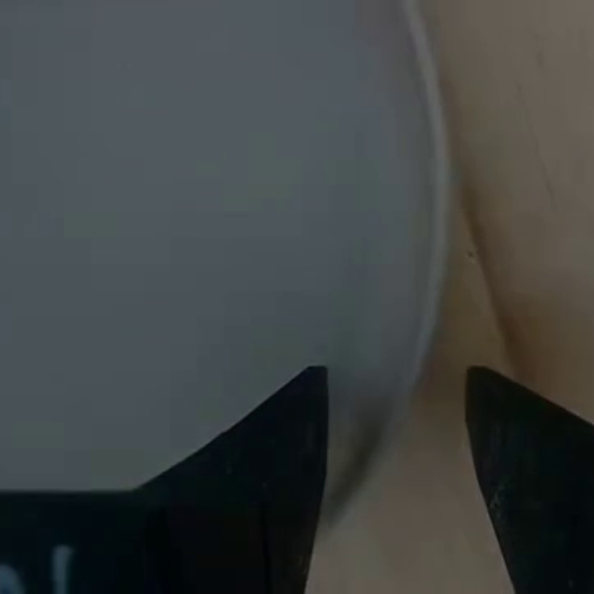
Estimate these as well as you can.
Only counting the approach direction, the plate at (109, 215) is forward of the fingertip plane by 2.7 centimeters.
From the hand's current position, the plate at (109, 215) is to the left.
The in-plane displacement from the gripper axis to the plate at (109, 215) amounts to 6.9 centimeters to the left and 3.2 centimeters up.
